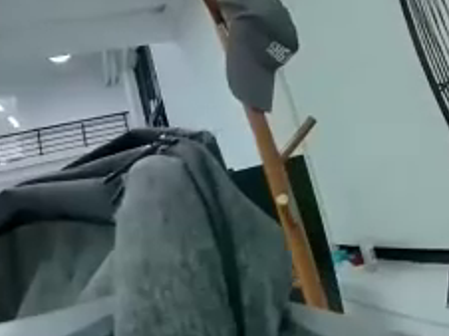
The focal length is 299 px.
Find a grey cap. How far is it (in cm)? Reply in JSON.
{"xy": [257, 38], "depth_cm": 48.2}
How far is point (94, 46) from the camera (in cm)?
270.3
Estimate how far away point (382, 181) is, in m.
1.275
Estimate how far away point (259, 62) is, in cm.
49.3
